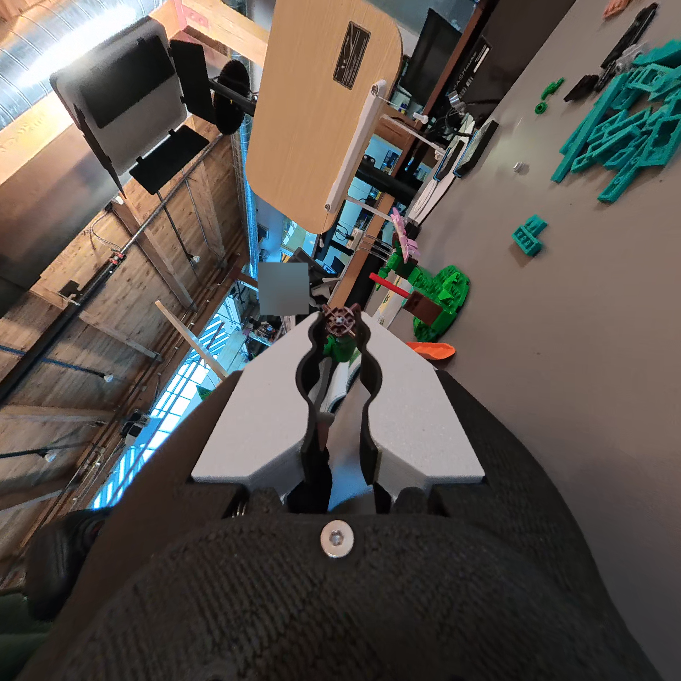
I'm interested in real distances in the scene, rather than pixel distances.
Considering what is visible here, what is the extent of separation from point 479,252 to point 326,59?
0.470 meters

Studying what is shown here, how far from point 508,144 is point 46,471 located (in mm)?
6499

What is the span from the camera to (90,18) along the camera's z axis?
5.191 feet

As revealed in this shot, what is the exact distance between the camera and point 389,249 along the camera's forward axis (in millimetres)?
709

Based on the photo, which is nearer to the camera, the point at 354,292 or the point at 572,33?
the point at 572,33

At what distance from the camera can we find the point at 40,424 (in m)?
3.819

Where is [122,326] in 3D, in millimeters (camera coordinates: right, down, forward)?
(-3416, -214, 4470)

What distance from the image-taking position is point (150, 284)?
184.88 inches

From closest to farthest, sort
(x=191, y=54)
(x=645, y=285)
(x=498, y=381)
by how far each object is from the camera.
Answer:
(x=645, y=285), (x=498, y=381), (x=191, y=54)

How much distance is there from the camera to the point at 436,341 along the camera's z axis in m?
0.221

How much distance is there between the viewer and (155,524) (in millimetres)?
56

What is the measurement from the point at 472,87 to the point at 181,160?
702 millimetres

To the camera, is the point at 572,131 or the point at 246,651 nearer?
the point at 246,651

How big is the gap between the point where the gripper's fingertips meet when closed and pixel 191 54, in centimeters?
85.5

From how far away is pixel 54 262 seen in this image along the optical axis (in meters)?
2.942

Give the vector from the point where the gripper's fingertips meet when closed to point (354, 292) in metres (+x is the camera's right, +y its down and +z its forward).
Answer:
(0.034, -0.102, 0.538)

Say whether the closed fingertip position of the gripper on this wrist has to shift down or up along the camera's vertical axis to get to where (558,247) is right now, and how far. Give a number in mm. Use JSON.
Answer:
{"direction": "up", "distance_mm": 32}

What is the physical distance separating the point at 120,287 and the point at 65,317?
129.3 centimetres

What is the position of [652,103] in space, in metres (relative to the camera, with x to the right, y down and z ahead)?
(0.139, -0.105, 0.127)

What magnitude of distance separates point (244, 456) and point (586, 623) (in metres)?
0.067

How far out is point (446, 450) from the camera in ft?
0.228

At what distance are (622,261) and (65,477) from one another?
22.760 ft

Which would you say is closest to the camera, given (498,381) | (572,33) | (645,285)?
(645,285)

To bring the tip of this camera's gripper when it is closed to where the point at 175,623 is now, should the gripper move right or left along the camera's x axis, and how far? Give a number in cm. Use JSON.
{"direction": "left", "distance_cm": 2.3}

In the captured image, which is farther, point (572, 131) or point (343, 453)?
point (343, 453)

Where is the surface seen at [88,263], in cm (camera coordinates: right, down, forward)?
(-294.3, -90.4, 333.2)

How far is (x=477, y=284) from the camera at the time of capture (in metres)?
0.202
